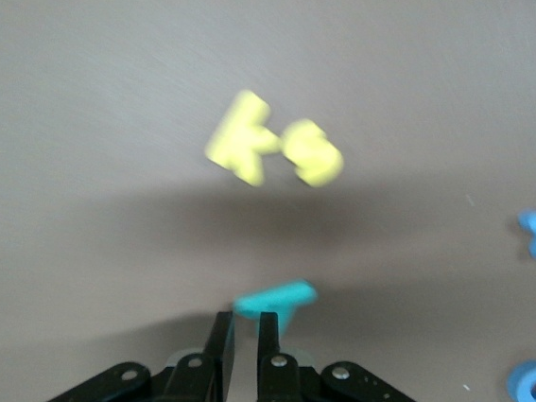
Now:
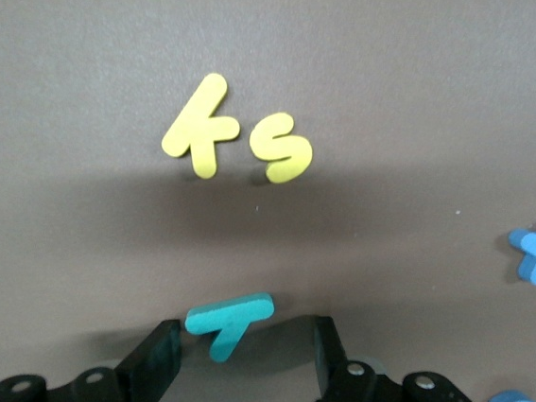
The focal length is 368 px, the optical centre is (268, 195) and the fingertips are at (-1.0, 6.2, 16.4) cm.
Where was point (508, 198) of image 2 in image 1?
[515, 186]
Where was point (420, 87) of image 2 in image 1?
[428, 92]
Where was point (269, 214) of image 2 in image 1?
[308, 214]
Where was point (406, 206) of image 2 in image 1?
[424, 200]
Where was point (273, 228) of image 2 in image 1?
[312, 225]
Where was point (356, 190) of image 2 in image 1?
[380, 189]
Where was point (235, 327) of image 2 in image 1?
[284, 311]
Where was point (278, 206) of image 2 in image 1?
[314, 207]
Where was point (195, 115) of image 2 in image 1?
[238, 131]
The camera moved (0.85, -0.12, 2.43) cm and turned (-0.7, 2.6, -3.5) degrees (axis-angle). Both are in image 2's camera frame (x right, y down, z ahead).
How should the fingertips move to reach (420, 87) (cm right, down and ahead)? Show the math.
In image 1: (428, 92)
Lens distortion: small, but the point shifts too little to triangulate reliably
Depth ≈ 14.5 cm
Right of the camera = (x - centre x) * depth / focal length = (420 - 268) * 14.5 / 368 = 6.0 cm
Down from the camera = (y - centre y) * depth / focal length = (87 - 195) * 14.5 / 368 = -4.3 cm
Offset = (right, down, depth) - fingertips = (6.0, -4.3, 14.5) - (-1.0, 6.2, 16.4) = (7.0, -10.5, -1.9) cm
Between the fingers? no
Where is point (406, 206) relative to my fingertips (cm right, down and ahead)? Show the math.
In image 1: (424, 200)
Lens distortion: small
With the camera's turn undone = (424, 200) rotated by (0.7, -2.6, 3.5) degrees = (404, 204)
Parallax in x = 404 - 406 = -2 px, too small to triangulate
Depth ≈ 15.2 cm
Right of the camera = (x - centre x) * depth / focal length = (406 - 268) * 15.2 / 368 = 5.7 cm
Down from the camera = (y - centre y) * depth / focal length = (206 - 195) * 15.2 / 368 = 0.5 cm
Offset = (right, down, depth) - fingertips = (5.7, 0.5, 15.2) - (-1.0, 6.2, 16.4) = (6.7, -5.7, -1.2) cm
Between the fingers? no
